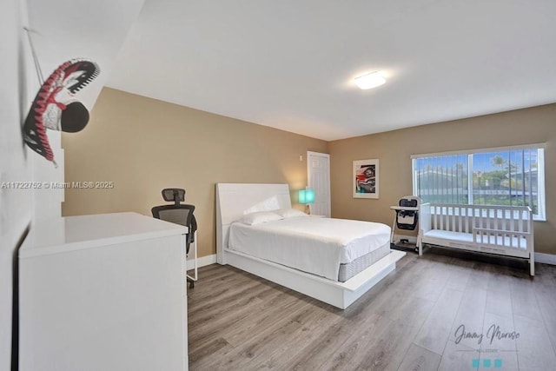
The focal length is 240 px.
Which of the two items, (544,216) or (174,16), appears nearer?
(174,16)

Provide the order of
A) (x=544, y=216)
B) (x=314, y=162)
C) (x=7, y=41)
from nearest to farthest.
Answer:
(x=7, y=41)
(x=544, y=216)
(x=314, y=162)

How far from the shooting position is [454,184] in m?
4.51

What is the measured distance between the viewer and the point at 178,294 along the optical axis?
3.61 ft

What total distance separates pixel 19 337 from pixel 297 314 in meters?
2.02

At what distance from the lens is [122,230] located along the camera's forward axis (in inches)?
41.7

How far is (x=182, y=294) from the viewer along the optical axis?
1.12m

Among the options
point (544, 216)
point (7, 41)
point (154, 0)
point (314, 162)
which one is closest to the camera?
point (7, 41)

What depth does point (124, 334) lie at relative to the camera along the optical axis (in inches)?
37.2

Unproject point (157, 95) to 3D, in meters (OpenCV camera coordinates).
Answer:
(-1.60, -1.20, 3.14)

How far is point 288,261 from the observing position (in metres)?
2.88

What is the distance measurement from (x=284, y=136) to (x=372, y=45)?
3.17 metres

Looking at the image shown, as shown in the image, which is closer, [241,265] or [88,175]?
[88,175]

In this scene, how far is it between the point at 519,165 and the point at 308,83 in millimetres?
3838

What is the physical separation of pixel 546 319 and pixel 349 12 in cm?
313

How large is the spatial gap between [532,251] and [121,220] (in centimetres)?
475

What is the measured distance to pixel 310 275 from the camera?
2641mm

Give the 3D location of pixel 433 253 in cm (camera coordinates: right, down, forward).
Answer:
(282, 122, 426)

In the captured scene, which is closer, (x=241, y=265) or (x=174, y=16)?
(x=174, y=16)

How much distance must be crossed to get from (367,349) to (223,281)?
192 cm

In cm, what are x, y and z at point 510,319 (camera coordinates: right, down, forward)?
(212, 122, 215)

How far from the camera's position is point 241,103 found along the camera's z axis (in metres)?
3.48

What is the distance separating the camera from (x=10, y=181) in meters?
0.75
